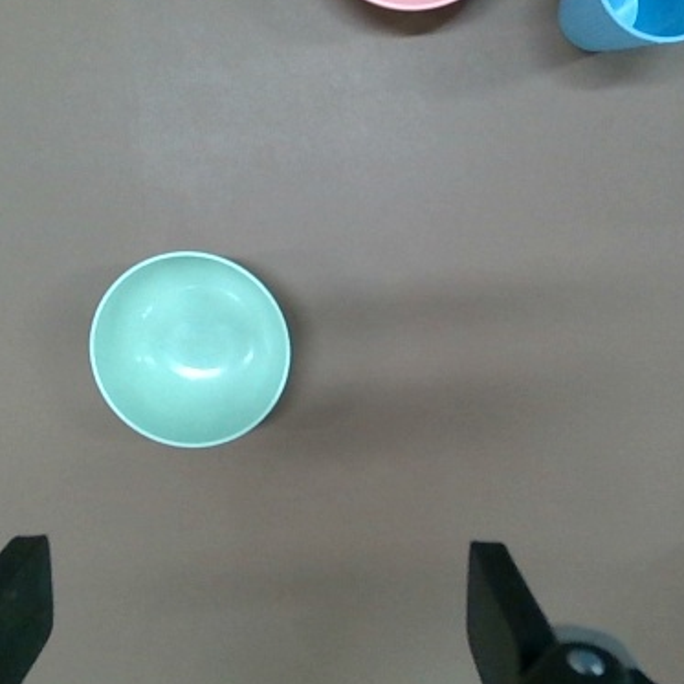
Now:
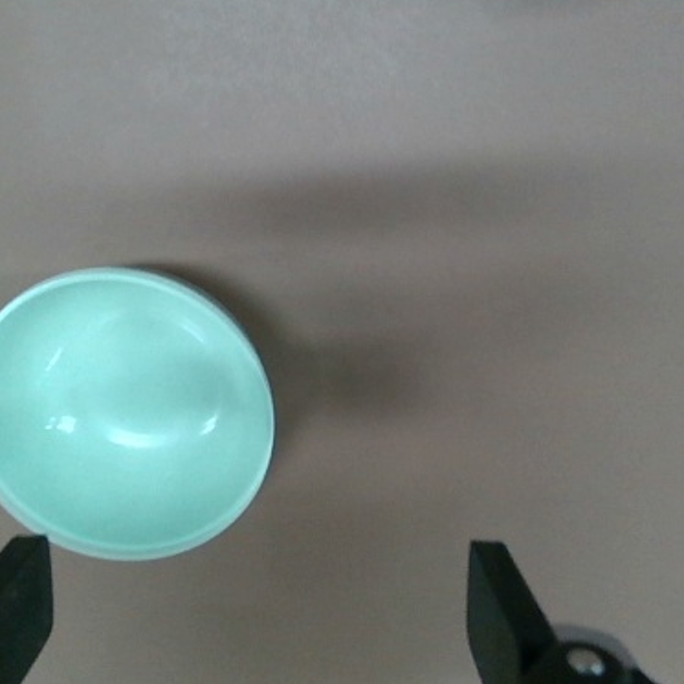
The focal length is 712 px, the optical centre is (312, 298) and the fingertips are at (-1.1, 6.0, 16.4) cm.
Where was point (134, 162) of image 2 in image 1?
[203, 190]
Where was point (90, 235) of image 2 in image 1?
[171, 240]
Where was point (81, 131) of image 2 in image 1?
[168, 170]
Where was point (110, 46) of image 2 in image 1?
[188, 118]
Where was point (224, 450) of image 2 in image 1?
[255, 380]
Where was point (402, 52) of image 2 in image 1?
[372, 122]
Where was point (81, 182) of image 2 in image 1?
[168, 202]
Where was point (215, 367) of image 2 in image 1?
[251, 325]
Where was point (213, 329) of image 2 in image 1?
[252, 297]
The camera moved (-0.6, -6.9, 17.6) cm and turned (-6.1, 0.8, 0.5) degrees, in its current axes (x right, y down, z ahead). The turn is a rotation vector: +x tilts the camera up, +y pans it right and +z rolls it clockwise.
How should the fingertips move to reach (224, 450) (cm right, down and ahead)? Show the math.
Same point in image 1: (255, 380)
Lens distortion: small
Without the rotation = (255, 380) rotated by (6.1, -0.8, -0.5) degrees = (246, 304)
Shift in y = 304 - 450 = -146 px
Pixels from centre = 304 - 298 = 6 px
Depth = (focal length · move down - pixels from centre · move ahead) / shift = (712 · (-6.9) - 6 · 17.6) / (-146) = (-4912.8 - 105.6) / (-146) = -5018.4 / (-146) = 34.4 cm
Right of the camera = (x - centre x) · depth / focal length = (224 - 312) · 34.4 / 712 = -4.3 cm
Down from the camera = (y - centre y) · depth / focal length = (450 - 298) · 34.4 / 712 = 7.3 cm
From the fingertips = (right, down, depth) - fingertips = (-4.3, 7.3, 34.4) - (-1.1, 6.0, 16.4) = (-3.2, 1.3, 18.0) cm
Is that point where the fingertips would close? no
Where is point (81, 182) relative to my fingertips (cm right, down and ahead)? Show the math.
Same point in image 1: (168, 202)
Lens distortion: small
Without the rotation = (168, 202) rotated by (6.1, -0.8, -0.5) degrees = (153, 124)
Shift in x = 153 - 81 = 72 px
Pixels from centre = 153 - 312 = -159 px
Depth = (focal length · move right - pixels from centre · move ahead) / shift = (712 · (-0.6) - (-159) · 17.6) / 72 = (-427.2 - (-2798.4)) / 72 = 2371.2 / 72 = 32.9 cm
Right of the camera = (x - centre x) · depth / focal length = (81 - 312) · 32.9 / 712 = -10.7 cm
Down from the camera = (y - centre y) · depth / focal length = (182 - 298) · 32.9 / 712 = -5.4 cm
From the fingertips = (right, down, depth) - fingertips = (-10.7, -5.4, 32.9) - (-1.1, 6.0, 16.4) = (-9.6, -11.4, 16.5) cm
Is that point where the fingertips would close? no
